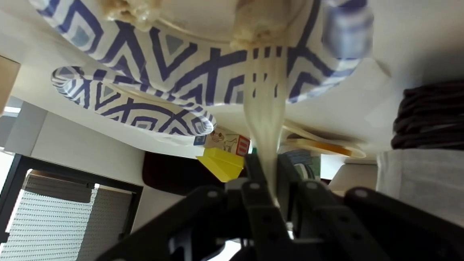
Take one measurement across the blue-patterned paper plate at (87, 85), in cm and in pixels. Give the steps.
Physical span ~ 14.4 cm
Opposite edges: (53, 72), (208, 133)
Span in pixels = sqrt((208 - 53)**2 + (133 - 72)**2) = 167 px
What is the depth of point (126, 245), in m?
0.091
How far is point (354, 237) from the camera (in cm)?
8.9
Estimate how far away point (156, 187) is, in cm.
139.7
